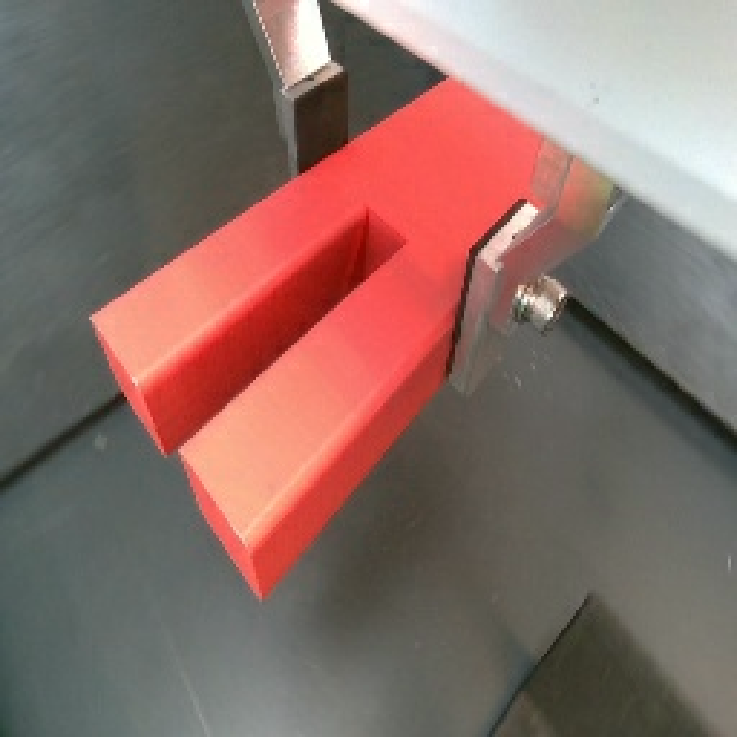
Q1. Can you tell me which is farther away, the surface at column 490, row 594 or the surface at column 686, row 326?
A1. surface at column 686, row 326

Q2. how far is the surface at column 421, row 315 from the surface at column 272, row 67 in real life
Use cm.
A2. 7.9

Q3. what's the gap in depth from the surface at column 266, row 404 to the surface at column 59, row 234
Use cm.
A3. 11.4

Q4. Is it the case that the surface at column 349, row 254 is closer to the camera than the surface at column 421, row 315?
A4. no

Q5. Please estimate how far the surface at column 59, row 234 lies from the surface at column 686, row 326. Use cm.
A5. 32.3

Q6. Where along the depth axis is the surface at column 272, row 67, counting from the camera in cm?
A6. 14.5

